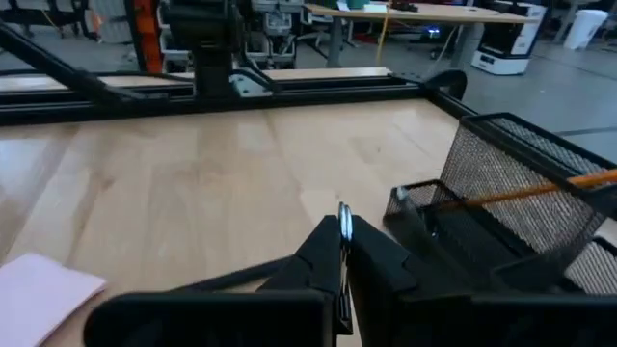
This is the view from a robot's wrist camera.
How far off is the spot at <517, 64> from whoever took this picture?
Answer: It's 364 centimetres away.
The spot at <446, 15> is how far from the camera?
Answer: Close to 223 centimetres.
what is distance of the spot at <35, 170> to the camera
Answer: Estimated at 32 centimetres.
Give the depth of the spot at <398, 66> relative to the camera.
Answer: It's 343 centimetres away.
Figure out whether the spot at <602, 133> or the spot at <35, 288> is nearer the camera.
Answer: The spot at <35, 288> is closer to the camera.
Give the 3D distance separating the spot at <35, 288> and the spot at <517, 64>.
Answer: roughly 454 centimetres
